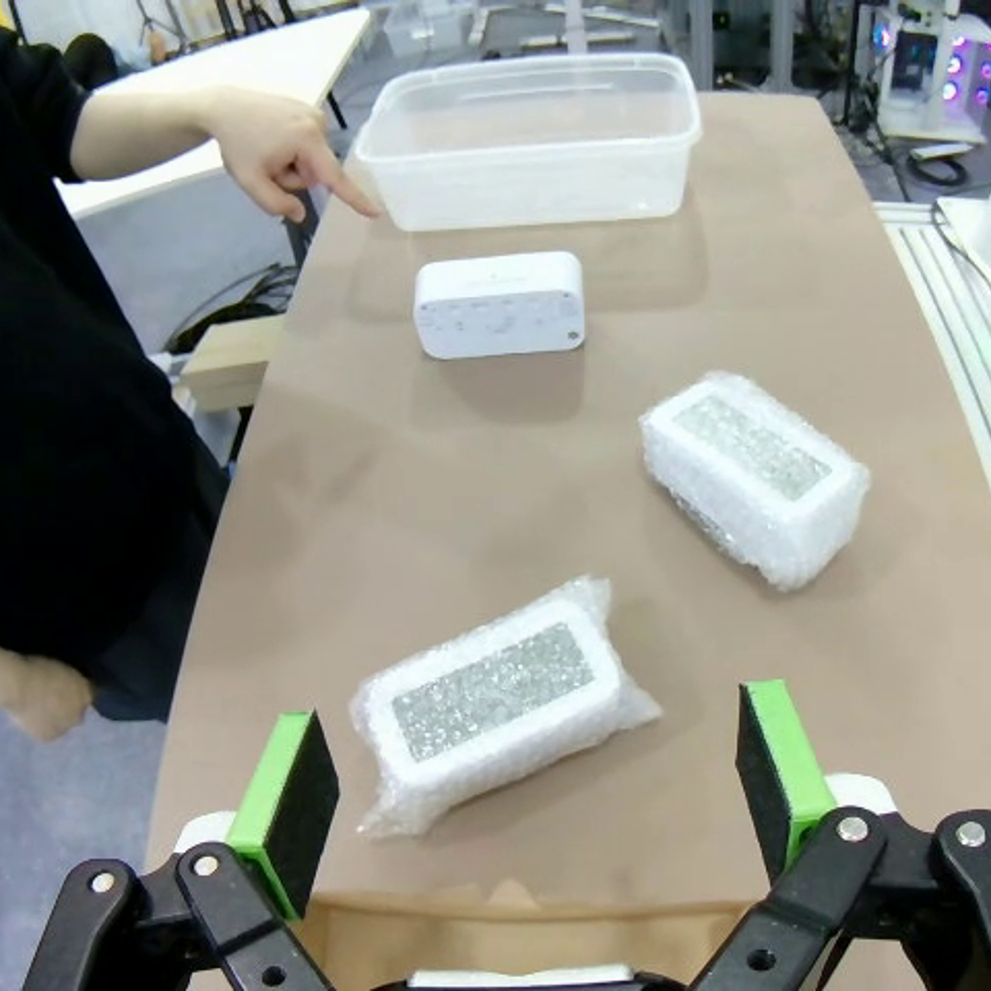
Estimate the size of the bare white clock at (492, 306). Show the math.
Real size ~ 13.5 cm
Edge pixels: (413, 313), (583, 299)
Size in the image = sqrt((583 - 413)**2 + (313 - 299)**2) = 171 px
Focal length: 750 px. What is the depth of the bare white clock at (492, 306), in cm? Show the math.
Distance = focal length * real size / size in the image = 750 * 13.5 / 171 = 59.2 cm
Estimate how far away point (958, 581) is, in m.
0.458
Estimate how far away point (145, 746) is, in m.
1.439
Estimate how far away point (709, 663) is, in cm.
45.5
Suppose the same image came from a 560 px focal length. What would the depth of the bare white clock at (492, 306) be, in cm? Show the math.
Distance = focal length * real size / size in the image = 560 * 13.5 / 171 = 44.2 cm
